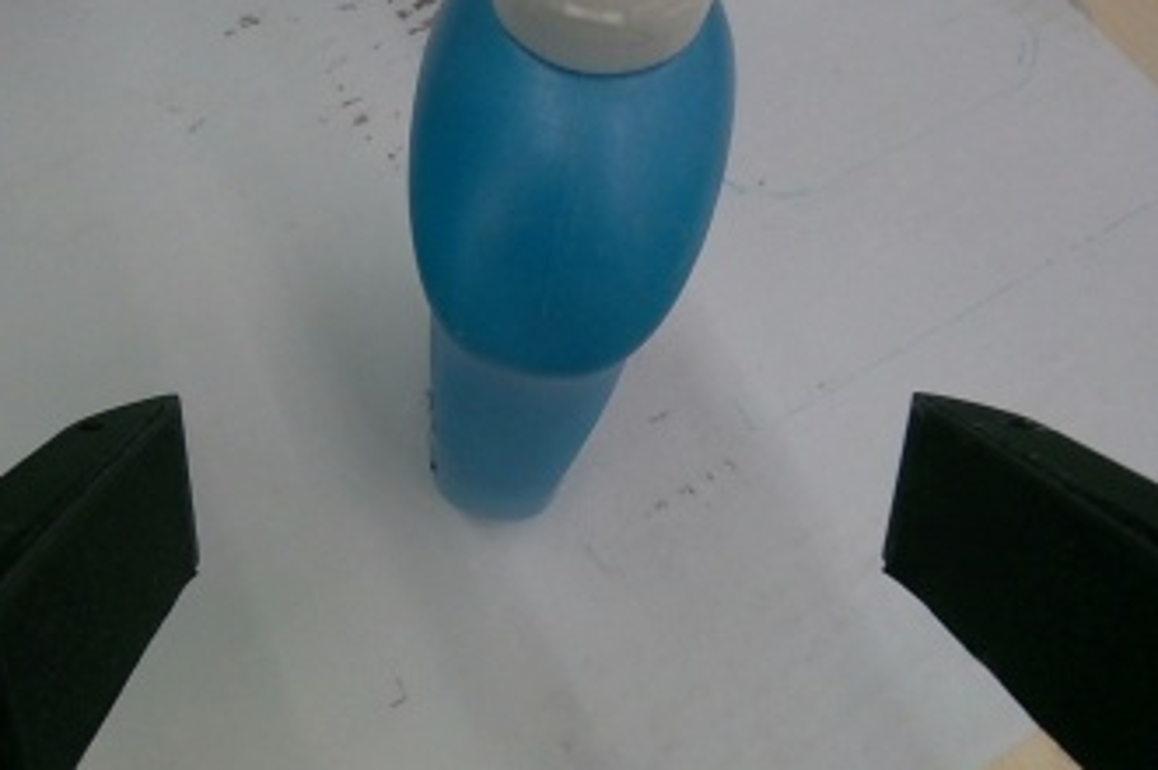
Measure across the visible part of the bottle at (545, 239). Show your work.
True span ≈ 4.7 cm
Endpoints: (414, 239), (704, 239)
Apparent span = 704 - 414 = 290 px
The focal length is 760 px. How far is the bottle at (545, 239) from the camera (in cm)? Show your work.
Distance from the camera = focal length · true span / apparent span = 760 · 4.7 / 290 = 12.3 cm
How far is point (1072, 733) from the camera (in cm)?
7.3
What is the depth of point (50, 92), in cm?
31.9
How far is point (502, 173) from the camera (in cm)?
11.3
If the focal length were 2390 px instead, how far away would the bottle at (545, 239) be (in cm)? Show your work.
Distance from the camera = focal length · true span / apparent span = 2390 · 4.7 / 290 = 38.7 cm
